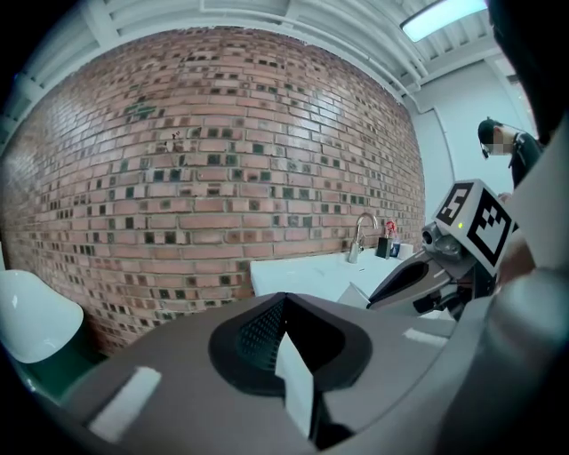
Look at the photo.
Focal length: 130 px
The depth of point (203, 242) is 46.9 centimeters.
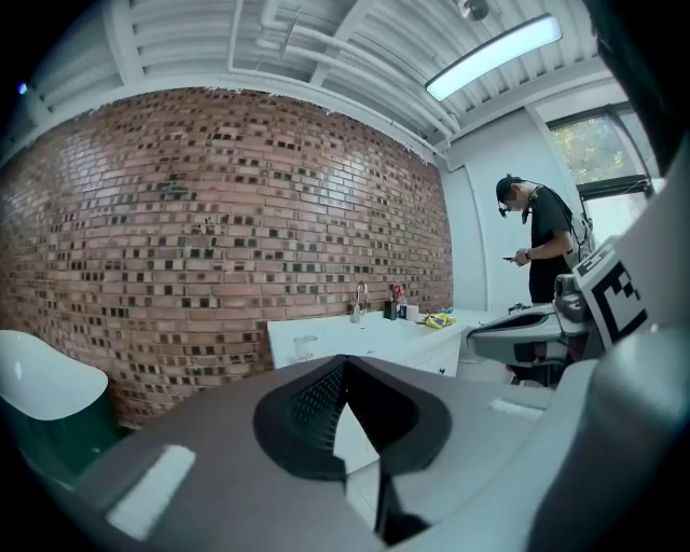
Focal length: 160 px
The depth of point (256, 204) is 78.0 centimeters.
